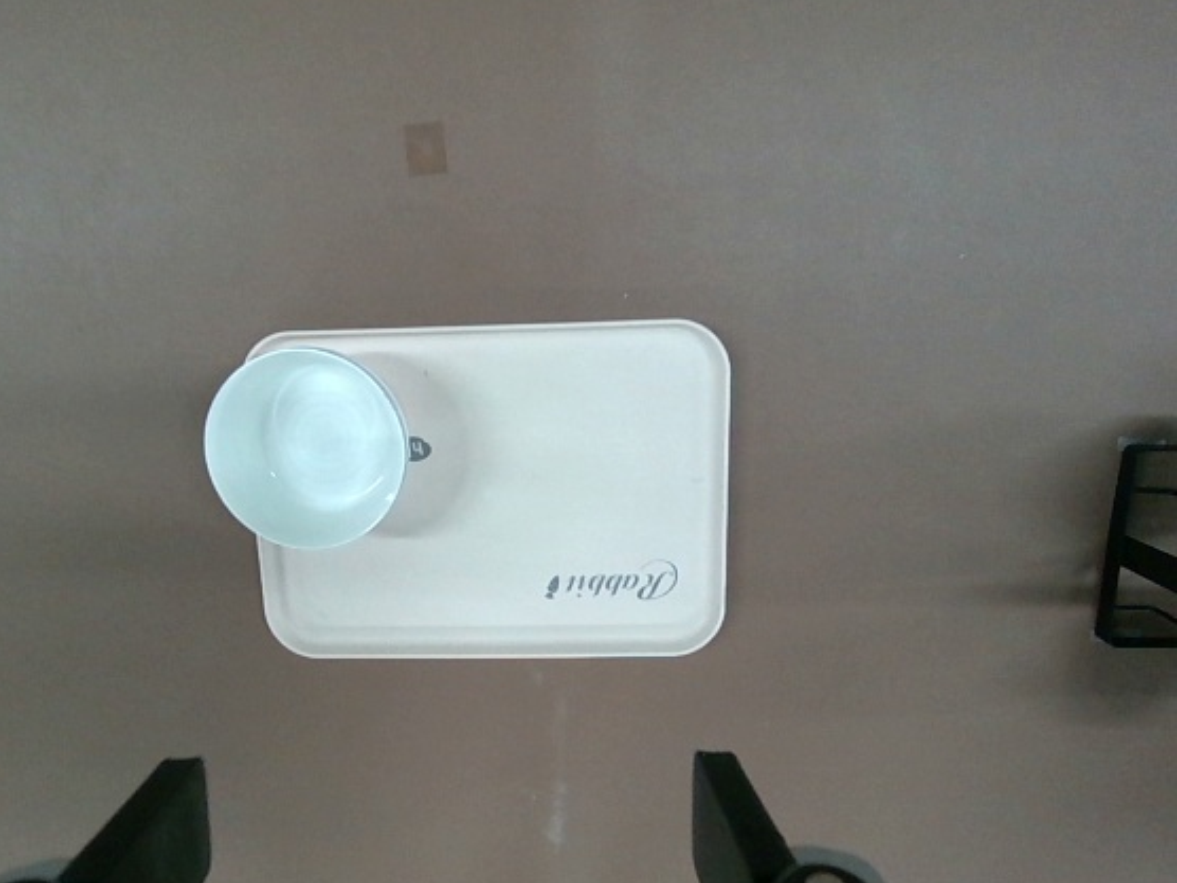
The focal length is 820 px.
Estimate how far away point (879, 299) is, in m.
0.498
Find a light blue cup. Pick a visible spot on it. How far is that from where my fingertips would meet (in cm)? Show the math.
Where the fingertips would meet: at (454, 770), depth ≈ 16.4 cm
Light blue cup: at (303, 430), depth ≈ 52.1 cm
Forward = object depth − fingertip depth = 52.1 − 16.4 = 35.7 cm
Right of the fingertips ≈ -11.8 cm
Down from the fingertips ≈ -8.1 cm
Straight-line distance = √(forward² + right² + down²) = √(35.7² + (-11.8)² + (-8.1)²) = 38.5 cm
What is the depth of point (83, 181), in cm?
51.0
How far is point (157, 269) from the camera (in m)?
0.520
